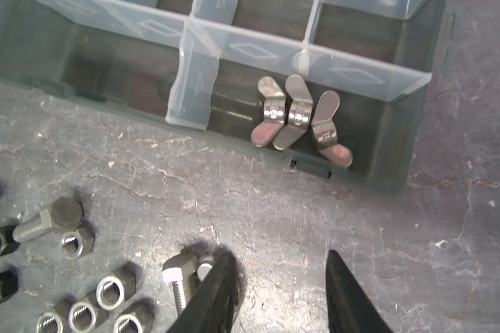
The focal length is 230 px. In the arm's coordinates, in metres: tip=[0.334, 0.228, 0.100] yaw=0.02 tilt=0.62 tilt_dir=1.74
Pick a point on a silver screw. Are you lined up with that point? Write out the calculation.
Silver screw: at (178, 281)
Going straight down, the gripper lands at: (289, 223)
Offset right in the picture ~ -0.081 m
Offset up in the picture ~ -0.036 m
Picture right, in the arm's axes = (cos(yaw), sin(yaw)) = (cos(0.02), sin(0.02)) = (1.000, 0.020)
Picture up, in the arm's axes = (-sin(yaw), cos(yaw)) = (-0.020, 1.000)
Move = offset right * picture right + offset up * picture up = -0.081 * (1.000, 0.020) + (-0.036) * (-0.020, 1.000) = (-0.080, -0.038) m
New position = tip + move = (0.334, 0.228) + (-0.080, -0.038) = (0.254, 0.190) m
Distance to move = sqrt((-0.080)**2 + (-0.038)**2) = 0.089 m
Lined up (within 0.02 m)? 0.089 >= 0.02, so no
